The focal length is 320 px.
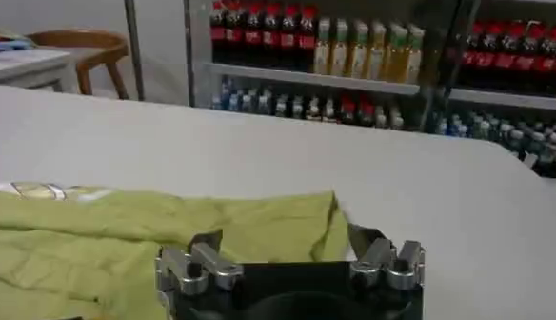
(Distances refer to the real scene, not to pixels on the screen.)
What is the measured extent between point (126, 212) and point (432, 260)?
0.324 meters

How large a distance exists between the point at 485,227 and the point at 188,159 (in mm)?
394

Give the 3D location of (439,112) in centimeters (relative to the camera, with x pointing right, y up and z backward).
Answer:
(61.3, 17.8, -119.2)

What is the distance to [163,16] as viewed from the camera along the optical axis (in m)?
1.863

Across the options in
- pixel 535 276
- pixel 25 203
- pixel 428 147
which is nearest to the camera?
pixel 535 276

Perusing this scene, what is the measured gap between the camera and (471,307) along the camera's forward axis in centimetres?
26.2

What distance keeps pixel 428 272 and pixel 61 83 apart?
3.991 feet

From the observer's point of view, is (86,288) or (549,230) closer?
(86,288)

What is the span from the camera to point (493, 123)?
1.315m

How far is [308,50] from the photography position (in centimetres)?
128.5

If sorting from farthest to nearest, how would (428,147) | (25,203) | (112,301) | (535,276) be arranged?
1. (428,147)
2. (25,203)
3. (535,276)
4. (112,301)

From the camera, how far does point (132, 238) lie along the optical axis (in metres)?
0.311

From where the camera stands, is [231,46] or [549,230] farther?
[231,46]

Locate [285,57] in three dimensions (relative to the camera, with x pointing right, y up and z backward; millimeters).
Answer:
(30, 423, -1319)

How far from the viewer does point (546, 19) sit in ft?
4.473

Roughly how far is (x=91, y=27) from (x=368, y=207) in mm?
2212

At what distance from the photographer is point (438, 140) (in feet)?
1.935

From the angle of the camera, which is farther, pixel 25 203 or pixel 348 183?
pixel 348 183

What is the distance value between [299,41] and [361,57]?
253mm

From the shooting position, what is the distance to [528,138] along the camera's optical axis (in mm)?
1292

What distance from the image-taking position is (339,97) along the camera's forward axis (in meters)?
1.469

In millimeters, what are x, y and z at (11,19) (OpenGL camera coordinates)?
(-1707, 898, -2041)

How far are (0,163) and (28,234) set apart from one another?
0.184 metres
